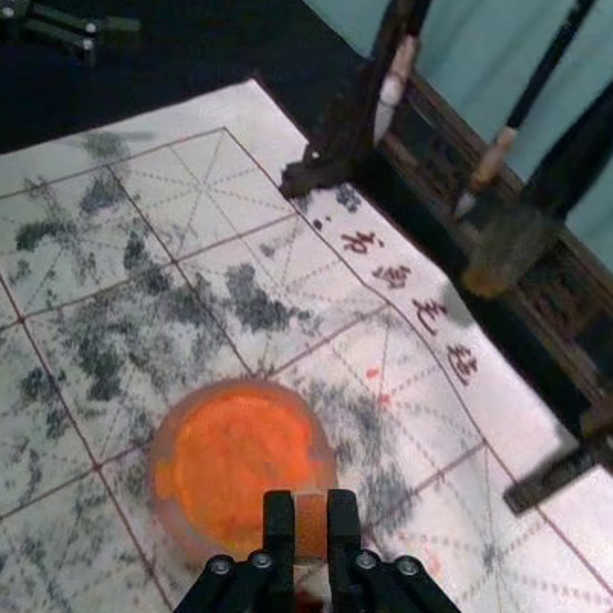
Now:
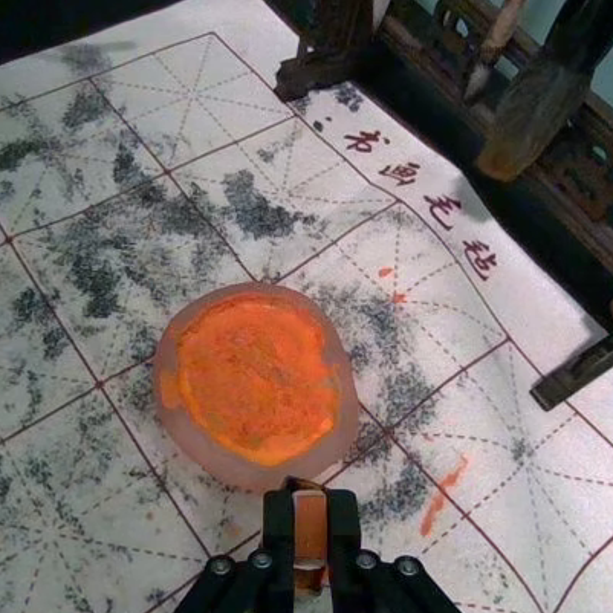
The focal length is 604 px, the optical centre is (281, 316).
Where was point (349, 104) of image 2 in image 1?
[347, 205]
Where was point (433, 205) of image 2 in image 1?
[420, 309]
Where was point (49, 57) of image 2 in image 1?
[72, 143]
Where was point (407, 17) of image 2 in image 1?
[404, 134]
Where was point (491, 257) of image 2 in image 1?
[472, 363]
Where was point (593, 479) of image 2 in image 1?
[559, 587]
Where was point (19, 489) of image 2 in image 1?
[13, 568]
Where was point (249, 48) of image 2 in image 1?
[258, 145]
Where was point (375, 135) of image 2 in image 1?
[370, 237]
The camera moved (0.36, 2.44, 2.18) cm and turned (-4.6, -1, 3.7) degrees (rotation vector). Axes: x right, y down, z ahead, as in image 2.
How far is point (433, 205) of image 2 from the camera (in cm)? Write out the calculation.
Same point in image 1: (420, 309)
Lens distortion: small
Without the rotation = (420, 309) rotated by (4.6, 1, -3.7) degrees = (430, 251)
Disparity in y = 251 - 205 = 46 px
Pixels from centre = 251 - 316 = -65 px
Depth = (focal length * move down - pixels from centre * move ahead) / disparity = (604 * 2.44 - (-65) * 2.18) / 46 = (1473.76 - (-141.7)) / 46 = 1615.46 / 46 = 35.1 cm
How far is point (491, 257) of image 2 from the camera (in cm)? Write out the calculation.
Same point in image 1: (472, 363)
Lens distortion: small
Without the rotation = (472, 363) rotated by (4.6, 1, -3.7) degrees = (484, 302)
Disparity in y = 302 - 257 = 45 px
Pixels from centre = 302 - 316 = -14 px
Depth = (focal length * move down - pixels from centre * move ahead) / disparity = (604 * 2.44 - (-14) * 2.18) / 45 = (1473.76 - (-30.52)) / 45 = 1504.28 / 45 = 33.4 cm
